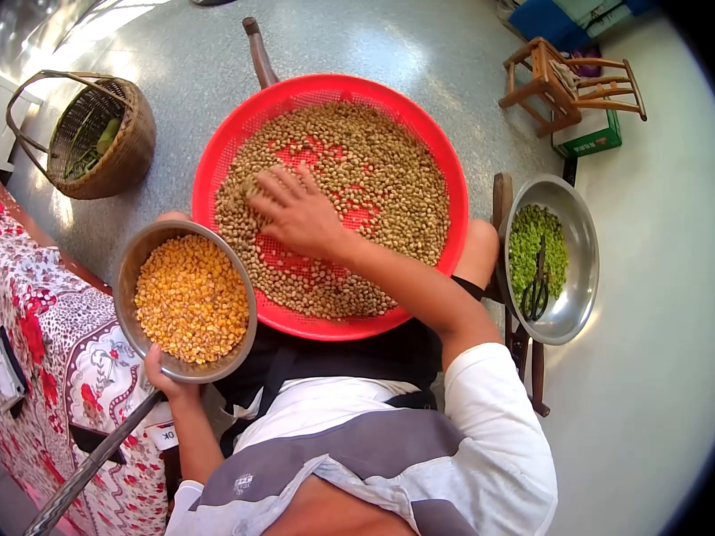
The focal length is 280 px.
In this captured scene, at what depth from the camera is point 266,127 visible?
1.500ft

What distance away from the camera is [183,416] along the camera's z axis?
12.72 inches

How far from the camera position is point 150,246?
0.329 metres

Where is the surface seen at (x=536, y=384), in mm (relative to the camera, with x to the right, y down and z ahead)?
(562, 354, 663)

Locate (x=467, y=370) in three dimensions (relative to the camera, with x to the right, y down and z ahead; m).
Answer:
(0.123, 0.112, 0.271)

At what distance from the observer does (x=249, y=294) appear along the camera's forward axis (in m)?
0.311

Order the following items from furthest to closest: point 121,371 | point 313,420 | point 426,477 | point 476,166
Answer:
point 476,166 → point 121,371 → point 313,420 → point 426,477

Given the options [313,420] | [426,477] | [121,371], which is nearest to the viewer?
[426,477]

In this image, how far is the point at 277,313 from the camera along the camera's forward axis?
44.8cm

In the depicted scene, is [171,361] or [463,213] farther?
[463,213]

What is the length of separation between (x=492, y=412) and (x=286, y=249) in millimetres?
401

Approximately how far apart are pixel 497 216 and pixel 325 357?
19.61 inches

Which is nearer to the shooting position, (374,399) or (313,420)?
(313,420)

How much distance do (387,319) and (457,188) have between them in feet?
0.895

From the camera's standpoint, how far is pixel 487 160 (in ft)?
3.185

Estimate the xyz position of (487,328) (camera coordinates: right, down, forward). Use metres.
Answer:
(0.166, 0.076, 0.317)

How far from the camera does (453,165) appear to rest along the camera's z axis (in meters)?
0.472

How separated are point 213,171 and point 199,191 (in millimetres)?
55

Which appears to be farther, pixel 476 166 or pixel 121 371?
pixel 476 166

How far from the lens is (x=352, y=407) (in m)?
0.333

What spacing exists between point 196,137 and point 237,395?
2.784 feet

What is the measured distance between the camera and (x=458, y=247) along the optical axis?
48.1 centimetres

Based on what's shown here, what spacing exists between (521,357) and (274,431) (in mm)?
864
